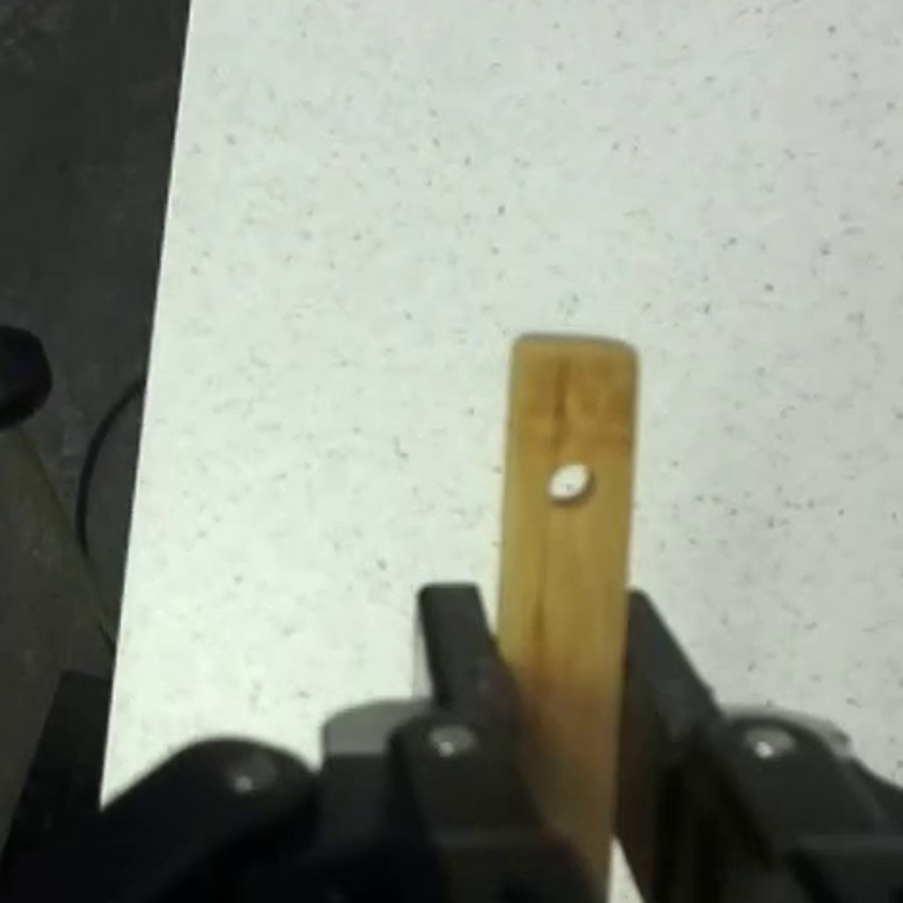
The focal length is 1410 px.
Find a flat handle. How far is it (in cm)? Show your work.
Position in the image: (565, 544)
Endpoints: (497, 612), (627, 617)
Apparent size = sqrt((627 - 497)^2 + (617 - 612)^2) = 130 px
Physical size ≈ 1.3 cm
Distance = focal length * physical size / apparent size = 1410 * 1.3 / 130 = 14.1 cm
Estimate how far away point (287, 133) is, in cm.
42.4
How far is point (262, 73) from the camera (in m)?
0.434
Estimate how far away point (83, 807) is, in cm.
114.1
